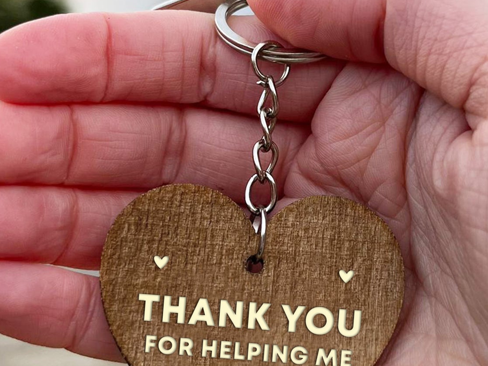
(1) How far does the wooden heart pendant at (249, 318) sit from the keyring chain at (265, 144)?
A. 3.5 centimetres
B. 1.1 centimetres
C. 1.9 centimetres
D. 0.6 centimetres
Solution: A
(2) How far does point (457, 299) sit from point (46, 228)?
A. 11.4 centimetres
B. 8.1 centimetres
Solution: B
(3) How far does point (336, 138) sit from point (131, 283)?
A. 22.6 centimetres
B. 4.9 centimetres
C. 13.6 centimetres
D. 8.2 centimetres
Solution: B
